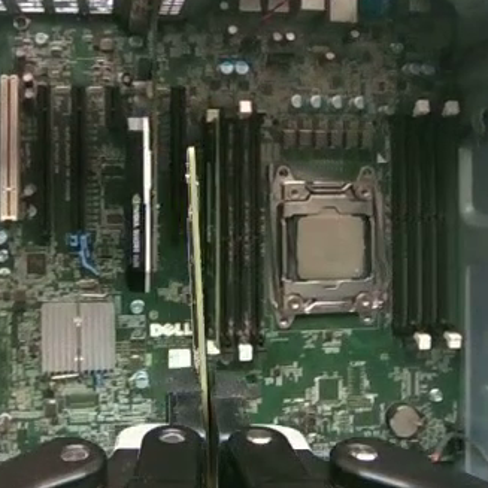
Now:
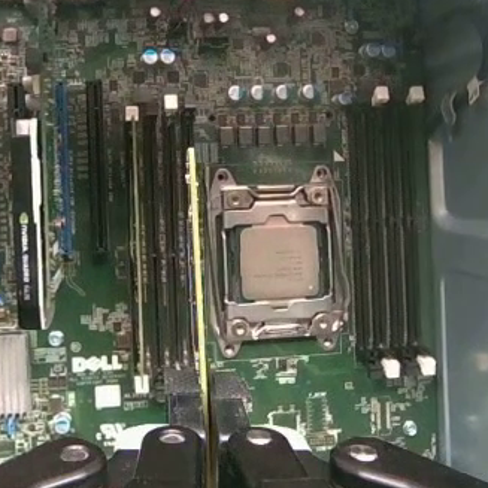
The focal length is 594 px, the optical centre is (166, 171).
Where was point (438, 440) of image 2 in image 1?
[458, 407]
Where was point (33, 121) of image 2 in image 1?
[145, 119]
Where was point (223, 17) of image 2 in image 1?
[290, 36]
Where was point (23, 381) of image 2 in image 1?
[110, 342]
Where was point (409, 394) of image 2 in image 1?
[436, 366]
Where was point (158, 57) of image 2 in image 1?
[234, 68]
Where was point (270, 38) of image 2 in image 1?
[329, 55]
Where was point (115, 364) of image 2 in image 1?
[186, 331]
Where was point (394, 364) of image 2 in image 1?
[426, 338]
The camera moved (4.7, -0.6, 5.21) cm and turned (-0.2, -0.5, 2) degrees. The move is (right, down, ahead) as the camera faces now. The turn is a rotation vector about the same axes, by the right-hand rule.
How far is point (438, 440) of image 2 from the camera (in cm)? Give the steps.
Same point in image 1: (458, 407)
Lens distortion: small
With the camera's turn undone = (458, 407) rotated by (0.2, 0.5, -2) degrees = (472, 395)
Disparity in y = 395 - 440 = -45 px
Pixels from centre = 395 - 171 = 224 px
Depth = (focal length × move down - pixels from centre × move ahead) / disparity = (594 × (-0.6) - 224 × 5.21) / (-45) = (-356.4 - 1167.04) / (-45) = -1523.44 / (-45) = 33.9 cm
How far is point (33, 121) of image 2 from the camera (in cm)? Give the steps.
Same point in image 1: (145, 119)
Lens distortion: small
With the camera's turn undone = (145, 119) rotated by (0.2, 0.5, -2) degrees = (148, 118)
Disparity in x = 148 - 33 = 115 px
Pixels from centre = 148 - 166 = -18 px
Depth = (focal length × move right - pixels from centre × move ahead) / disparity = (594 × 4.7 - (-18) × 5.21) / 115 = (2791.8 - (-93.78)) / 115 = 2885.58 / 115 = 25.1 cm
